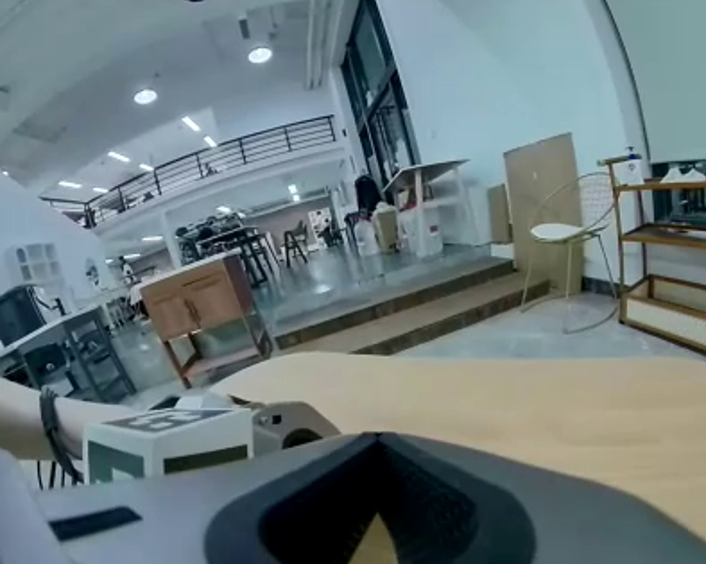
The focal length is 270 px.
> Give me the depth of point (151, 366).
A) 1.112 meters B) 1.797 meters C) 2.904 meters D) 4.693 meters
A
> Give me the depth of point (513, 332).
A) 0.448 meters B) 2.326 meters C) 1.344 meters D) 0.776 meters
D
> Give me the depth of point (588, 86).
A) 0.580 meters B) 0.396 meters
A
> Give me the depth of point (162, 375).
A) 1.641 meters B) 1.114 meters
B
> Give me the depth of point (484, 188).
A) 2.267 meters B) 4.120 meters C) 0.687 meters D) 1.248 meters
D
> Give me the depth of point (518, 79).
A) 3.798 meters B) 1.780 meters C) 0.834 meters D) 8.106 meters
C
